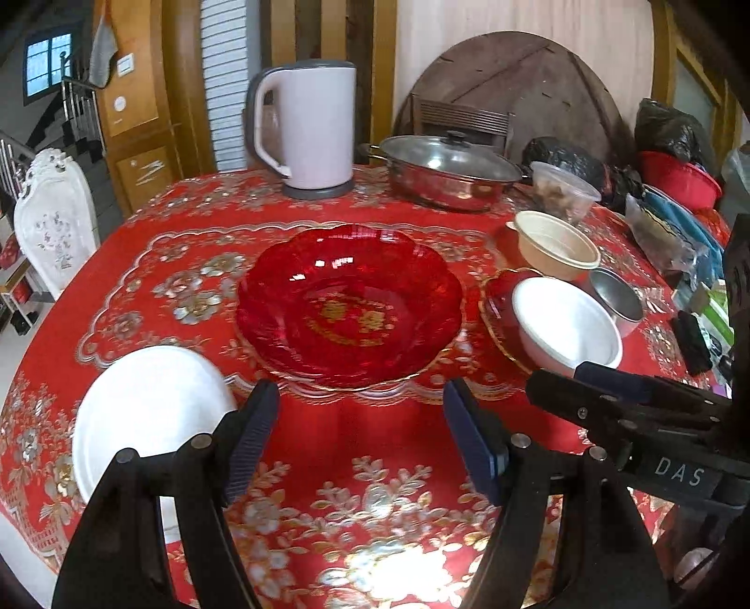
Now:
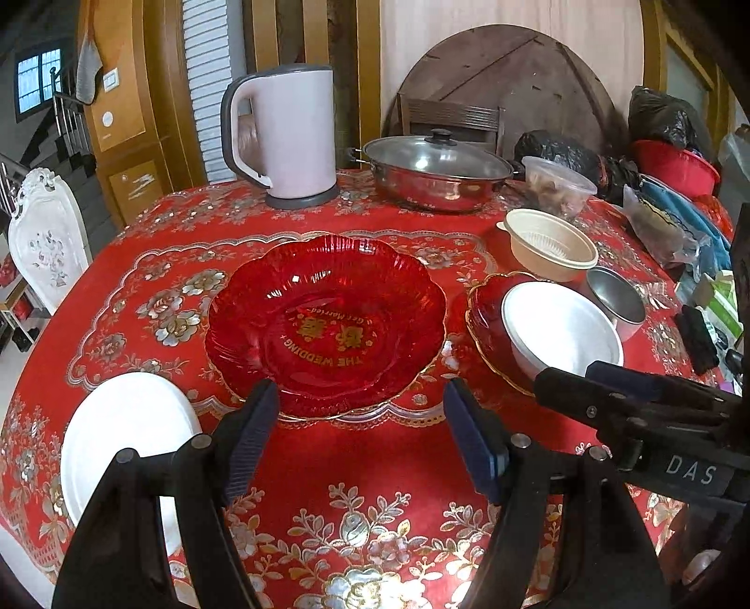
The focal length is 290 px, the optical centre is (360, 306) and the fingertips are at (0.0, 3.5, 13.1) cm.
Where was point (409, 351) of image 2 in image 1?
[427, 335]
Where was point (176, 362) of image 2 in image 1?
[197, 340]
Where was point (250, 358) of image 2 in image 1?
[276, 336]
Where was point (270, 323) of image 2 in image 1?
[293, 305]
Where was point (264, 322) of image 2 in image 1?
[287, 303]
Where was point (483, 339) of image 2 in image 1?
[495, 328]
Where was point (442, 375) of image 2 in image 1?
[457, 358]
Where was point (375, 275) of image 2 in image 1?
[395, 264]
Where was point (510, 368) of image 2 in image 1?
[520, 356]
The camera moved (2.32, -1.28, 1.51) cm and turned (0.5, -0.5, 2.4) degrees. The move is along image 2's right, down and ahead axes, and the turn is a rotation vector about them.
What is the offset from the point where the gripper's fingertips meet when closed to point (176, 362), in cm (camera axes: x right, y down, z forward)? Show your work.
Match in image 1: (197, 340)
Lens distortion: too large to triangulate
Depth ≈ 24.5 cm
Right of the camera ≈ -18.5 cm
Down from the camera ≈ 5.6 cm
From the fingertips = (right, down, depth) − fingertips = (-18.5, 5.6, 24.5) − (0.0, 3.5, 13.1) = (-18.5, 2.1, 11.4) cm
Between the fingers? no
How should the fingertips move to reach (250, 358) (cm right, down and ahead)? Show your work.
Match in image 1: (276, 336)
Lens distortion: too large to triangulate
Depth ≈ 23.2 cm
Right of the camera ≈ -9.4 cm
Down from the camera ≈ 4.4 cm
From the fingertips = (right, down, depth) − fingertips = (-9.4, 4.4, 23.2) − (0.0, 3.5, 13.1) = (-9.4, 0.9, 10.1) cm
Between the fingers? no
